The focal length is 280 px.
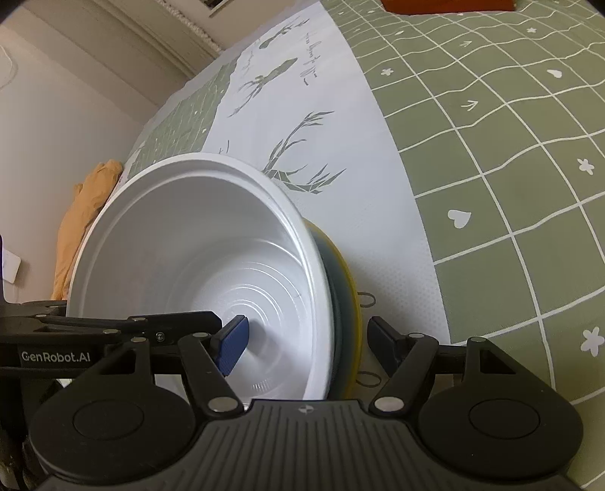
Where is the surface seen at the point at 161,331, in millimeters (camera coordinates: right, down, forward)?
(-62, 32, 106)

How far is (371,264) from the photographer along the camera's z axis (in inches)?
6.61

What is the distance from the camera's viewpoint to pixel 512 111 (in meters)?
0.144

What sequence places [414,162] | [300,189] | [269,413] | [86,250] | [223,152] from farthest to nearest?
[223,152], [300,189], [414,162], [86,250], [269,413]

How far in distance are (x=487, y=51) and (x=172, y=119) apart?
910mm

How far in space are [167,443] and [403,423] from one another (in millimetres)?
47

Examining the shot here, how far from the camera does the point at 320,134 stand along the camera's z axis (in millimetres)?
257

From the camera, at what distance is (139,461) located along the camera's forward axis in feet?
0.108

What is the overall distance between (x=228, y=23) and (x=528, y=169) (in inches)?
86.30

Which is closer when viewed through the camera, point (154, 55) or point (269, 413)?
point (269, 413)

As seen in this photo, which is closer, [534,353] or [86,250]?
[534,353]

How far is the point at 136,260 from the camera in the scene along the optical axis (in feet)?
0.446

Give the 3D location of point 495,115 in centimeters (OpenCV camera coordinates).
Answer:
(13.7, -10.2, 15.2)

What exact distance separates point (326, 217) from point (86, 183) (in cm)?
138.5

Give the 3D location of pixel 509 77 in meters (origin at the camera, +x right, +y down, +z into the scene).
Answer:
(0.170, -0.148, 0.153)

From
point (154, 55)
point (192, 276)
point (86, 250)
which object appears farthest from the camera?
point (154, 55)

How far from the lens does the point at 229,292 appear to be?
15.3 centimetres

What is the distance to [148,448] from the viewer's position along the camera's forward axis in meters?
0.037

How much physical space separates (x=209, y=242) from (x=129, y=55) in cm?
228.8

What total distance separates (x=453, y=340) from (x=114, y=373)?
141 mm

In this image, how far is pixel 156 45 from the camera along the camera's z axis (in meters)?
1.466

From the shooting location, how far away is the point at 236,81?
0.547 m
